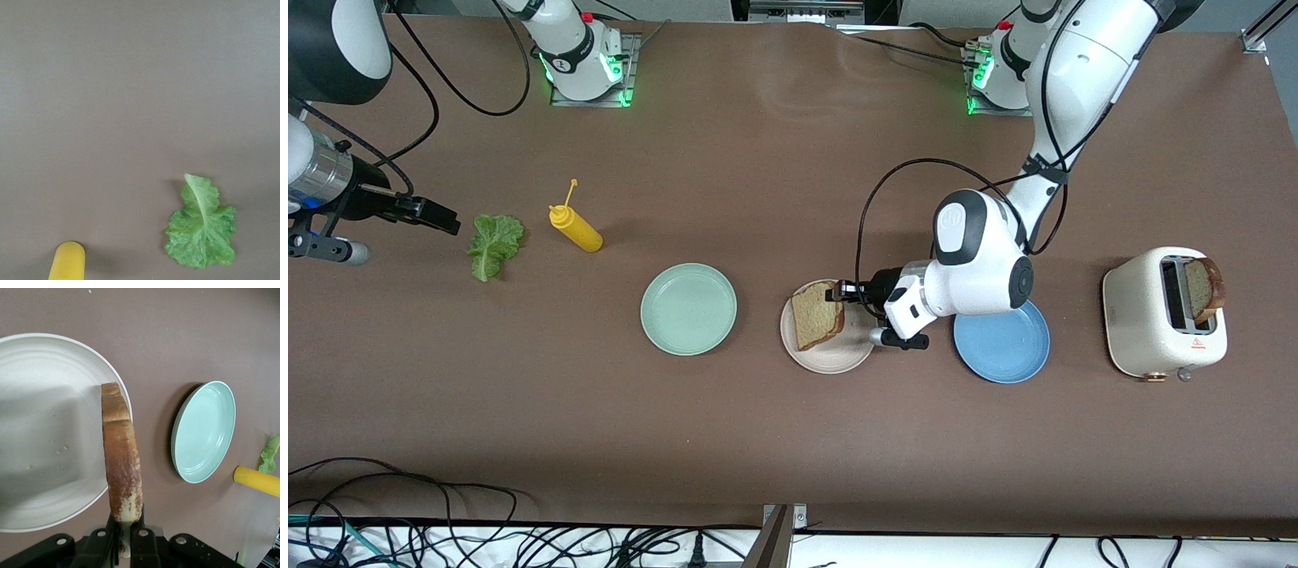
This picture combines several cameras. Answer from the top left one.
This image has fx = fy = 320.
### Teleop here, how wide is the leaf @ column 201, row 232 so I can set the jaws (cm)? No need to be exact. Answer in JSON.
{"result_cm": 11}

